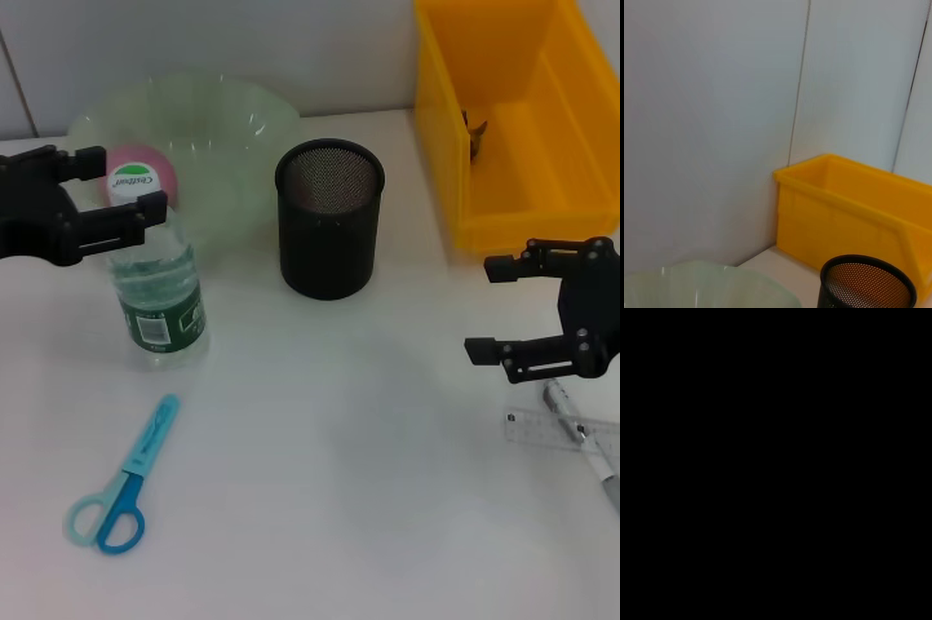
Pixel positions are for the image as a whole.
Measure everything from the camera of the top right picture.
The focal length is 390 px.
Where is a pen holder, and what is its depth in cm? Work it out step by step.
Position in the image: (866, 282)
Edge pixels: (820, 281), (911, 281)
Apparent size = 911 - 820 = 91 px
Real size ≈ 8.3 cm
Distance from the camera = focal length · real size / apparent size = 390 · 8.3 / 91 = 35.6 cm
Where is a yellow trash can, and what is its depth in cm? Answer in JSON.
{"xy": [866, 219], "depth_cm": 44.9}
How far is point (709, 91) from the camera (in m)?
0.396
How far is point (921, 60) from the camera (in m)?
0.810
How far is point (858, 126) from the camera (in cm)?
69.0
